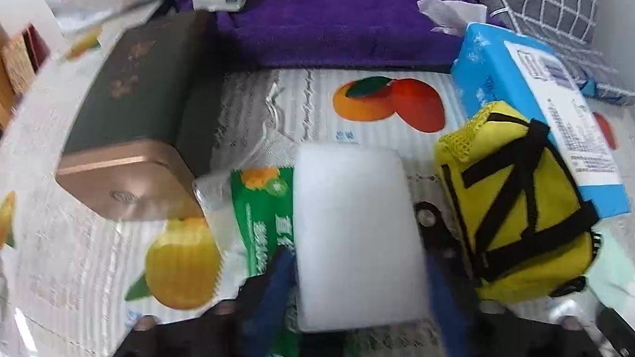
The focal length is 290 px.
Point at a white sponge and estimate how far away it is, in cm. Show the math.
Location: (357, 228)
Opposite edges: (294, 239), (419, 233)
Span in pixels = sqrt((419 - 294)**2 + (239 - 233)**2) = 125 px
Actual span ~ 5.3 cm
Distance = focal length * actual span / span in pixels = 290 * 5.3 / 125 = 12.3 cm
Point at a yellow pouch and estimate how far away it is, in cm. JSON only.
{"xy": [515, 209], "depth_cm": 12.5}
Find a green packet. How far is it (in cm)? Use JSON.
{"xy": [260, 228], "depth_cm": 13.0}
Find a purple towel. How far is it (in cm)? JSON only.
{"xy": [325, 10], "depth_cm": 25.0}
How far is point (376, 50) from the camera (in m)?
0.197
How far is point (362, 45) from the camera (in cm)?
19.2
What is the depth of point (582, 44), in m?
0.316
